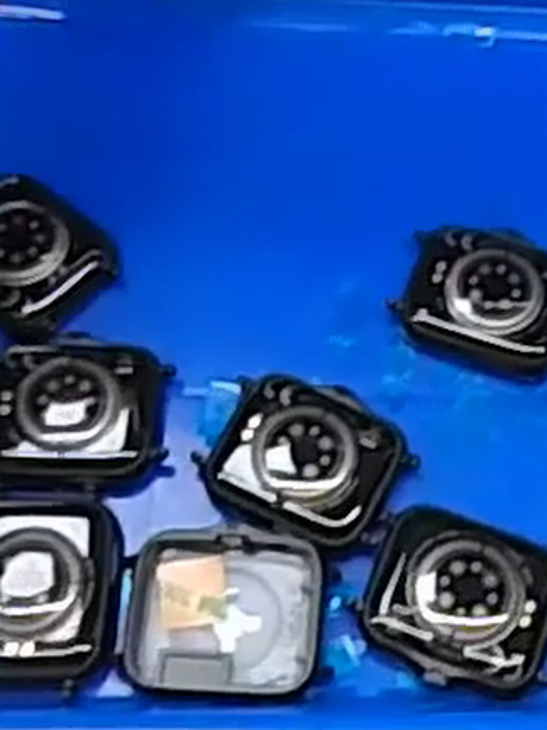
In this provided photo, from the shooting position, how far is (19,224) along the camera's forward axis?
0.335 m

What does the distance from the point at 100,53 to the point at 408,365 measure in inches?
5.12

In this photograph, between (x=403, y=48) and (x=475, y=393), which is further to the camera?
(x=403, y=48)

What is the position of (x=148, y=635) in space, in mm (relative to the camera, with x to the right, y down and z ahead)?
(-27, 60, 295)

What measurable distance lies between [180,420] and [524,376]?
8.7 cm

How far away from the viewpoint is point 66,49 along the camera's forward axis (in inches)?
14.41

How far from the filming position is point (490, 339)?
0.320m

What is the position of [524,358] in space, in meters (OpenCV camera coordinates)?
(0.063, -0.002, 0.319)

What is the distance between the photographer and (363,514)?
30.2 cm

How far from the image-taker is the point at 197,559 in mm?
302

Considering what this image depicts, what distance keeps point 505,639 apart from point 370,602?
31mm

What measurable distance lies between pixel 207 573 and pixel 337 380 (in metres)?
0.058

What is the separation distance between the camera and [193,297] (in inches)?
13.24

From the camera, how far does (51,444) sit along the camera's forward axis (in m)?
0.309

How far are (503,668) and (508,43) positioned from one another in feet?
0.646

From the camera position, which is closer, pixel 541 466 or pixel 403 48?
pixel 541 466

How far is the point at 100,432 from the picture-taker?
311 mm

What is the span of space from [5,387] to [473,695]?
5.16 inches

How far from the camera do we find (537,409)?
319 millimetres

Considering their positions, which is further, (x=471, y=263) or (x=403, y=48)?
(x=403, y=48)

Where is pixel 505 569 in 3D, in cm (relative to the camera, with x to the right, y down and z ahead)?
(5.3, 4.6, 29.0)
